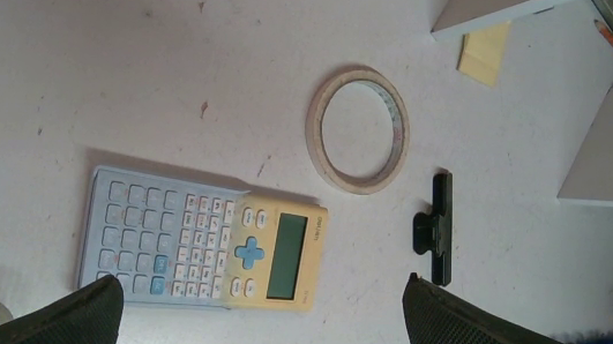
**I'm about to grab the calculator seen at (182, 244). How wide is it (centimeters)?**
7.7

